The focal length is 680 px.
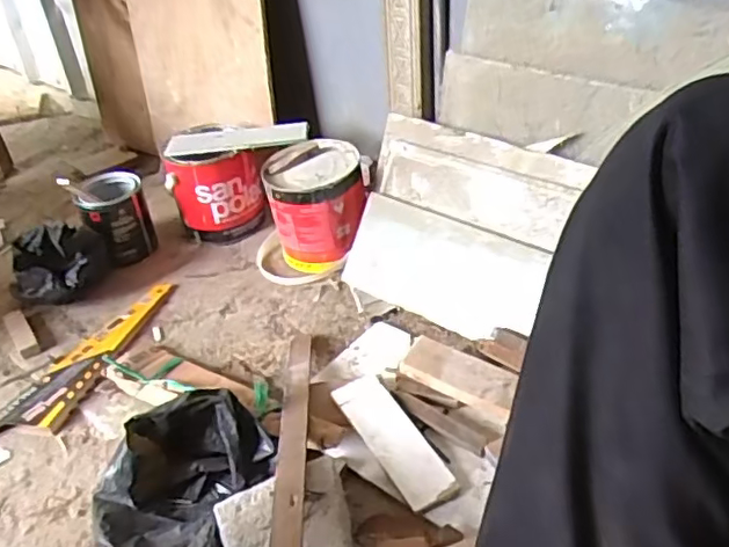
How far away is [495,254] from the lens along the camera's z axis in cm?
88.5

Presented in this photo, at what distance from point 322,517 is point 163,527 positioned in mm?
174

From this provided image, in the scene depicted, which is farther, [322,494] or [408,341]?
[408,341]

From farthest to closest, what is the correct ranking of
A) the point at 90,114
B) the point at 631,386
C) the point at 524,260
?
the point at 90,114 → the point at 524,260 → the point at 631,386

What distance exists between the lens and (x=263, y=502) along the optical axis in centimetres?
66.4

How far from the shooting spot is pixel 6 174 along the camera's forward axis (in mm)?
1485

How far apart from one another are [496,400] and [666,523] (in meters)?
0.417

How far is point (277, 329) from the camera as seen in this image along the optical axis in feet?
3.160

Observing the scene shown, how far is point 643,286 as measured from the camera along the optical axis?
0.332 meters

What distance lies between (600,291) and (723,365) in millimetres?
71

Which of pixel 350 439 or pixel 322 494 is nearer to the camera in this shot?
pixel 322 494

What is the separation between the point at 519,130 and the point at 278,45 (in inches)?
19.84

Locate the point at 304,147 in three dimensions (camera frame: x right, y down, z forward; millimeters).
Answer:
(-93, -193, 1045)

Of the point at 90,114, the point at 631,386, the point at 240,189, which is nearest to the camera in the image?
the point at 631,386

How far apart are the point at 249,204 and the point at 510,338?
1.661 feet

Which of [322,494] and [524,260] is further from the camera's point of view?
[524,260]

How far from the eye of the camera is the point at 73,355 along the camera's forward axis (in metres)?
0.951

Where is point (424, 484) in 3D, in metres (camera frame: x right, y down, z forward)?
(0.064, 0.225, 0.725)

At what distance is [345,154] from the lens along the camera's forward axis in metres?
1.037

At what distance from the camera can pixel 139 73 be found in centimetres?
133.7

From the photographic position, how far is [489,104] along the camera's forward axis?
929 mm

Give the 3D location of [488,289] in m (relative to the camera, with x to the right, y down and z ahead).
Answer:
(0.162, 0.020, 0.891)

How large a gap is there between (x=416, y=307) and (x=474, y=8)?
397 mm
